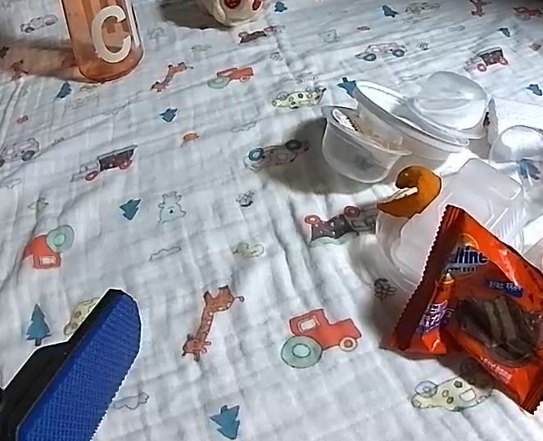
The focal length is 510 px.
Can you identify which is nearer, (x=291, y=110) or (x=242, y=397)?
(x=242, y=397)

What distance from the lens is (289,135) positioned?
0.40 metres

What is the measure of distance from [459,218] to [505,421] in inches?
4.53

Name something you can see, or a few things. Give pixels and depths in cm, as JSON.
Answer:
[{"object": "orange snack wrapper", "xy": [477, 328], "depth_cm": 24.7}, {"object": "orange peel", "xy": [412, 188], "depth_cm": 29.6}]

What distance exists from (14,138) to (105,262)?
19.9 centimetres

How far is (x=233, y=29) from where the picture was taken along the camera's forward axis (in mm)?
534

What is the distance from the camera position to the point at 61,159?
1.339 feet

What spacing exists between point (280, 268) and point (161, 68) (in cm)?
28.1

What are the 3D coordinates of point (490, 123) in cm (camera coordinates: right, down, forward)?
(17.0, -7.3, 36.3)

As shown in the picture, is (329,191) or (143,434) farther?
(329,191)

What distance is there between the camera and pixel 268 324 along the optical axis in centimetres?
29.1

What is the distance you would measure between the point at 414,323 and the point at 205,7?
42.6 centimetres

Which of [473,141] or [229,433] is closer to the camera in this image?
[229,433]

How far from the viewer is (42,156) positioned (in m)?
0.41

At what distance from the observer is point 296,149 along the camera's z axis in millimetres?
390

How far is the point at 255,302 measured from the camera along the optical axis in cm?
30.1

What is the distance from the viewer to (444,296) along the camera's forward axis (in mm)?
251

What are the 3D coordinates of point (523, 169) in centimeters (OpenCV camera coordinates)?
(19.2, -3.5, 35.0)
